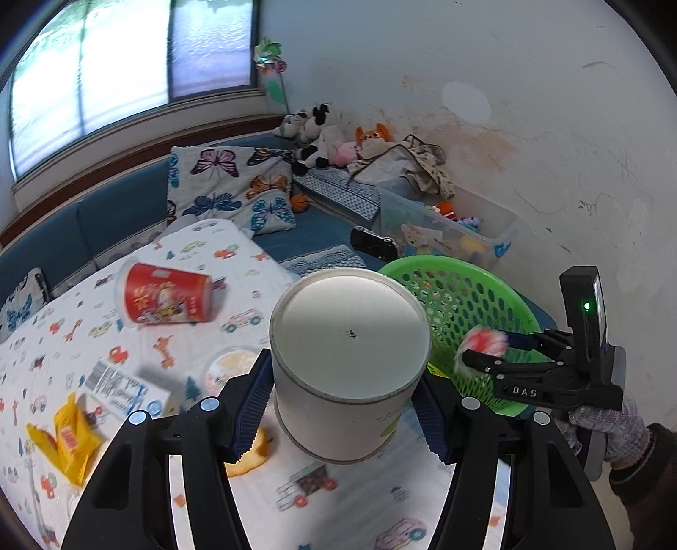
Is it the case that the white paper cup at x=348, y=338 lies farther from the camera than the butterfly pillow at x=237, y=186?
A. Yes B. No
B

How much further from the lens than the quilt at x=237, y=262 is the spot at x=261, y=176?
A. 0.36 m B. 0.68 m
B

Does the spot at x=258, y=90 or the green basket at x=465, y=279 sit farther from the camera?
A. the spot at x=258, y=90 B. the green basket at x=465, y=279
A

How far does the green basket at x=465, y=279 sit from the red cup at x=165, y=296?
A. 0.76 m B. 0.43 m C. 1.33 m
B

